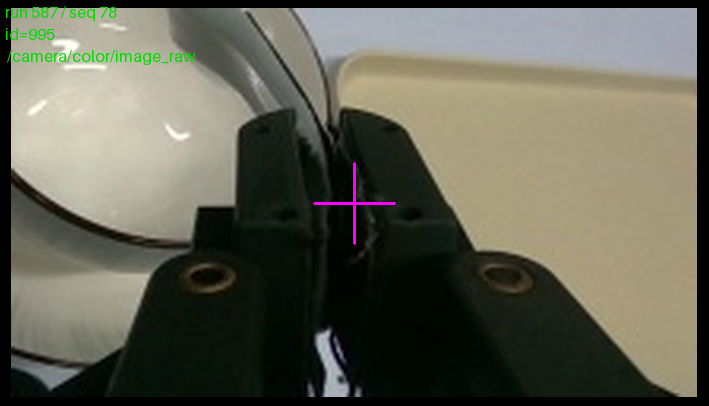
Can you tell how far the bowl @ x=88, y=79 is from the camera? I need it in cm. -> about 22.2 cm
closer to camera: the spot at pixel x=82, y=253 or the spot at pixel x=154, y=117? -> the spot at pixel x=82, y=253
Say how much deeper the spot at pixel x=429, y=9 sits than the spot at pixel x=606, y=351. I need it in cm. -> about 34.1 cm
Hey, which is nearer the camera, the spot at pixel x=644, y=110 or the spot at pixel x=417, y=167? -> the spot at pixel x=417, y=167
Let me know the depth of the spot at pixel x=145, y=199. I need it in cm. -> about 22.5 cm
